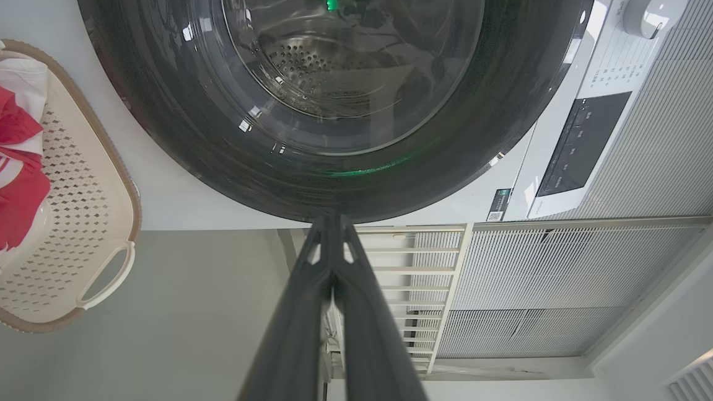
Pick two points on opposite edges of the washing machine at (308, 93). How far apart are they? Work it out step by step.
Physical size ≈ 62.4 cm
Opposite edges: (118, 93), (637, 93)
Apparent size = 637 - 118 = 519 px
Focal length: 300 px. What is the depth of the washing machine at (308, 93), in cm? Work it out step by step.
Depth = focal length · physical size / apparent size = 300 · 62.4 / 519 = 36.1 cm
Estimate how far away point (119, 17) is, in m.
0.287
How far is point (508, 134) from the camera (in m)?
0.339
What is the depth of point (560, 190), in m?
0.461
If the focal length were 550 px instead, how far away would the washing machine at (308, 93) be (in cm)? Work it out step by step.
Depth = focal length · physical size / apparent size = 550 · 62.4 / 519 = 66.1 cm
